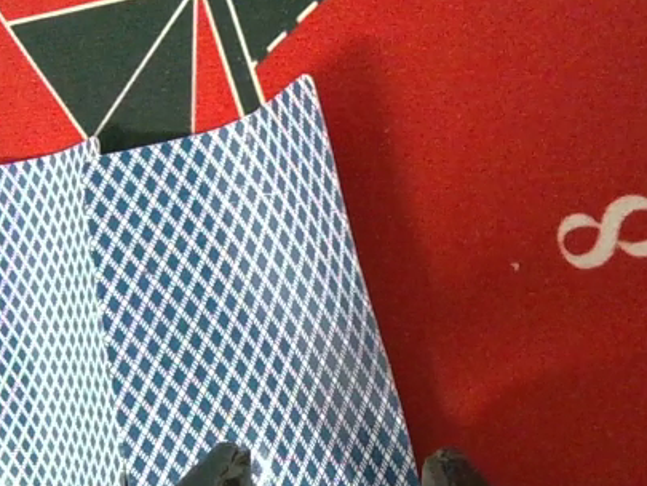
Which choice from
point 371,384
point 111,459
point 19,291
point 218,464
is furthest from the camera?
point 19,291

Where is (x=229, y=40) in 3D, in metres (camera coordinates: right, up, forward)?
(-0.018, 0.038, 0.119)

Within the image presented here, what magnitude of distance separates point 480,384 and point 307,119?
5.2cm

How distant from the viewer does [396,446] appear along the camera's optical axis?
0.101 m

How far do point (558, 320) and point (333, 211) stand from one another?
1.58 inches

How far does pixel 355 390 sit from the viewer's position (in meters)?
0.105

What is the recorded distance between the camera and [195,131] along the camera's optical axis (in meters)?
0.123

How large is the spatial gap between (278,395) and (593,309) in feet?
0.178

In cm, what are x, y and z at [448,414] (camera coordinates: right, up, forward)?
(2.0, -2.7, 9.8)

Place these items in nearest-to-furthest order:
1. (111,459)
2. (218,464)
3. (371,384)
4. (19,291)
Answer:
(218,464), (371,384), (111,459), (19,291)

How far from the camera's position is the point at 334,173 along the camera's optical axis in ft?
0.350

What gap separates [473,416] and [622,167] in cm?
4.3

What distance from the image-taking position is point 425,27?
0.325 ft

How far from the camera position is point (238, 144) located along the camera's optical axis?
116 millimetres

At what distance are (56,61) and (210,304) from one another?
71 mm

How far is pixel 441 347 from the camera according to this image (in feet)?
0.324

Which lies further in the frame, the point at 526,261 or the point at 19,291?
the point at 19,291

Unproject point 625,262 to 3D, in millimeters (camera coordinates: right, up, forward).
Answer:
(42, -3, 85)

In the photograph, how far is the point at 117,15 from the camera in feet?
0.438

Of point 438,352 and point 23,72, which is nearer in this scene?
point 438,352

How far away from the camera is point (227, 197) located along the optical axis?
0.116 metres

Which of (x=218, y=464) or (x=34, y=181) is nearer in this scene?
(x=218, y=464)
